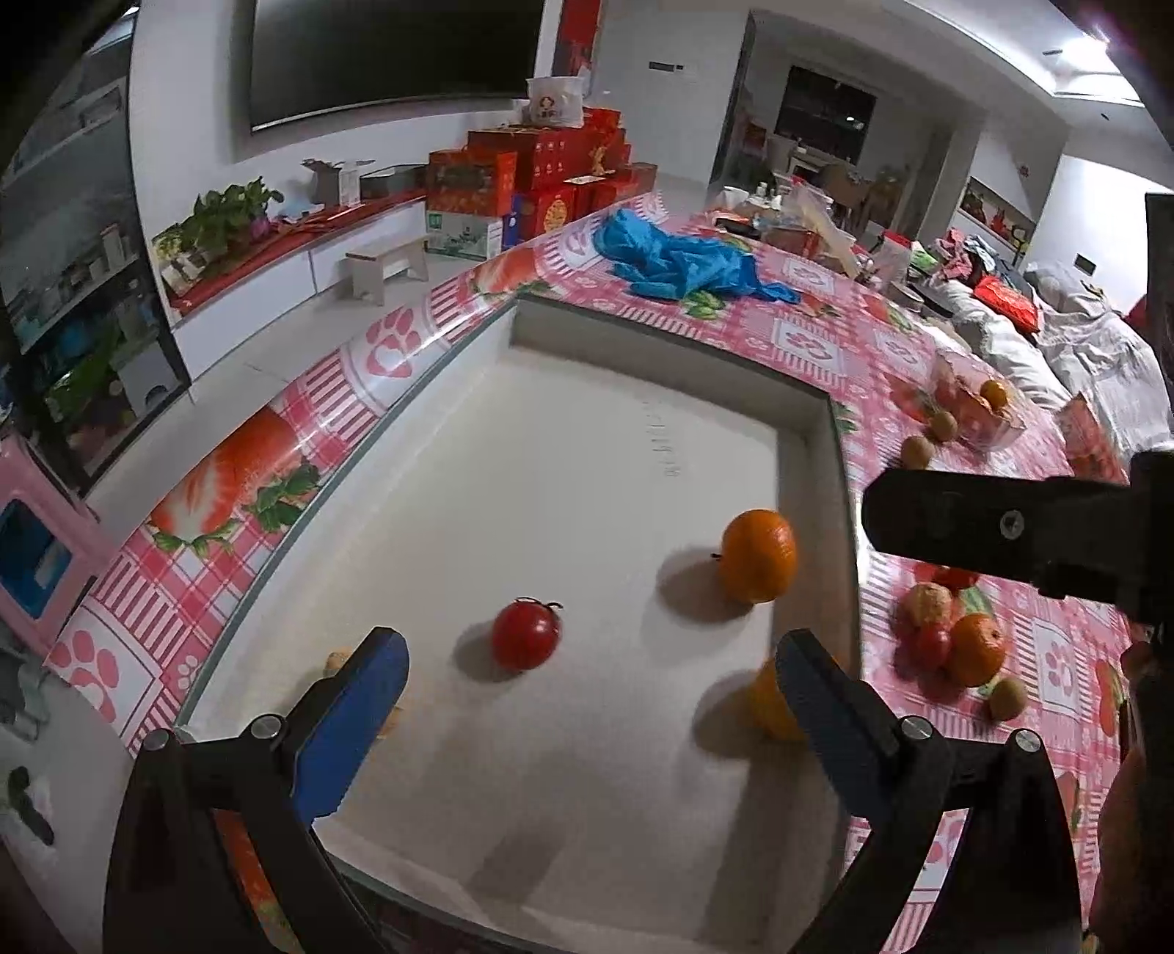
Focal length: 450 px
- Measured side to side, is the small red tomato larger than 10 mm? Yes or no?
- yes
- Of the two, the small red tomato and the white tray, which one is farther back? Use a full sentence.
- Given the small red tomato and the white tray, the farther one from the lens is the white tray.
- Can you estimate how far the small red tomato seen at [525, 633] is from the white tray seen at [588, 412]? Use a full sentence.
- The distance separating the white tray and the small red tomato is roughly 142 mm.
